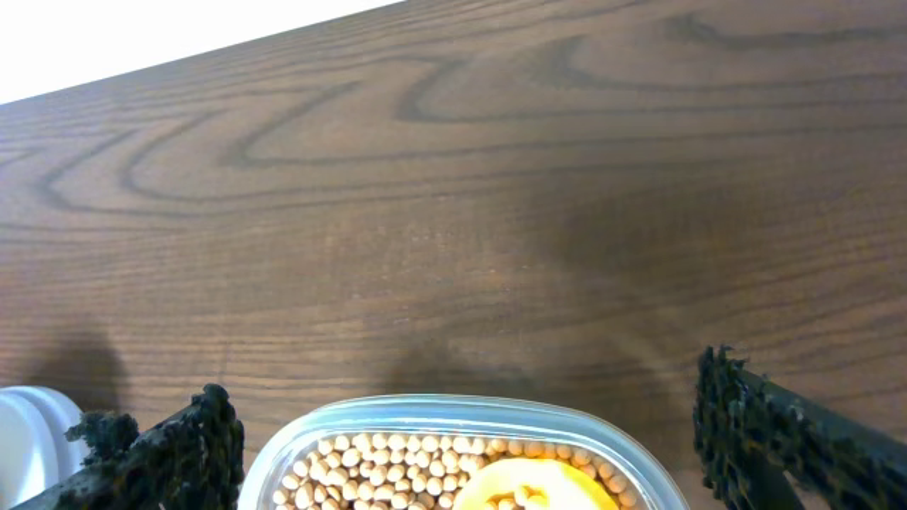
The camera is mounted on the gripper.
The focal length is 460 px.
### how far forward along the tool axis is the yellow scoop near x=561, y=486 relative to the finger tips
Approximately 4.0 centimetres.

### how far to strafe and how far to raise or lower to aim at the yellow scoop near x=561, y=486
3.9 centimetres to the right, 6.9 centimetres down.

